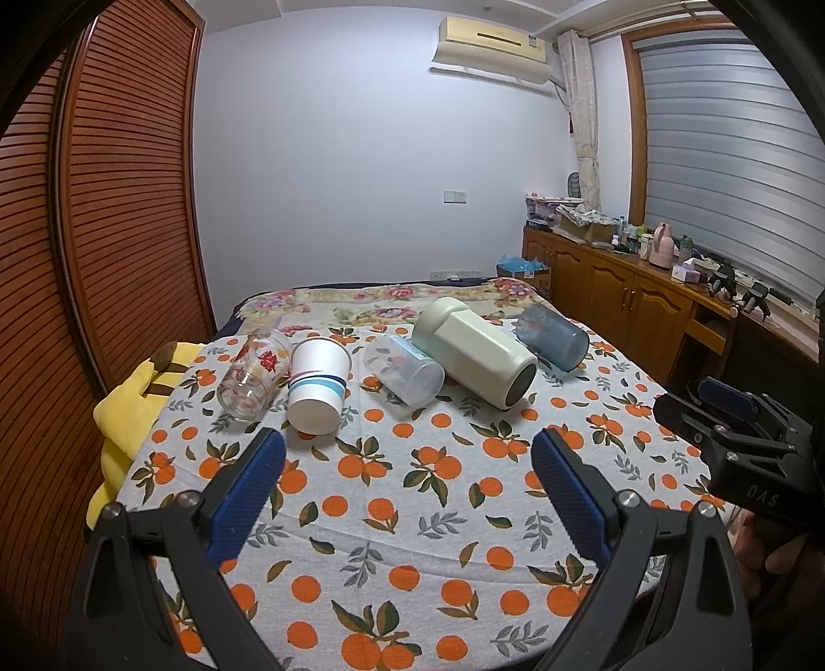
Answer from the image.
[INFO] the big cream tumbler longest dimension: 150 millimetres
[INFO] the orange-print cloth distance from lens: 220 millimetres
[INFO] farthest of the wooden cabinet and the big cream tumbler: the wooden cabinet
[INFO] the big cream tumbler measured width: 75 millimetres
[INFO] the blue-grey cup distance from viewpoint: 401 millimetres
